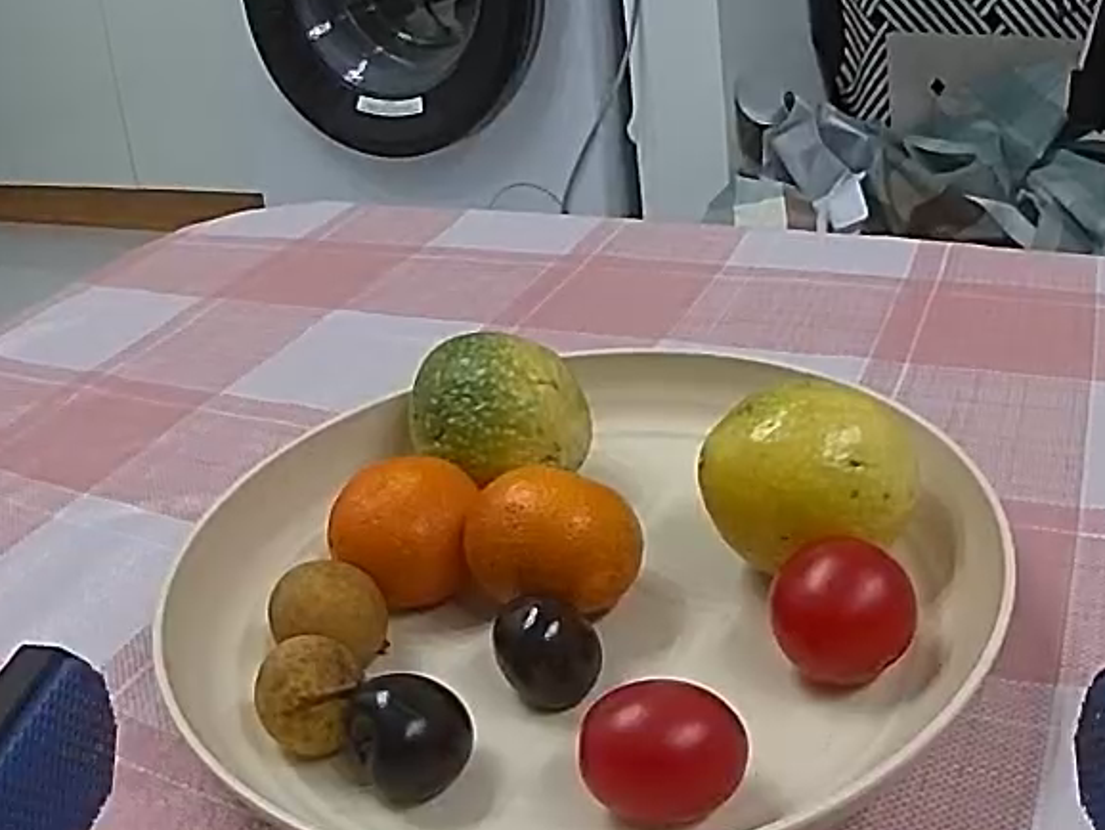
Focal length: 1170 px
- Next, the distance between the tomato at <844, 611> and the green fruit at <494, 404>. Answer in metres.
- Approx. 0.098 metres
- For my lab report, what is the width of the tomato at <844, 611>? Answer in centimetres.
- Approx. 2.9 centimetres
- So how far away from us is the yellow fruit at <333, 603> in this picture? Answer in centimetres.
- Approx. 23.6 centimetres
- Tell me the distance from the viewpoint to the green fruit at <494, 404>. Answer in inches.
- Approx. 11.0 inches
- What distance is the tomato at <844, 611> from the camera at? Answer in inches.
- Approx. 8.9 inches
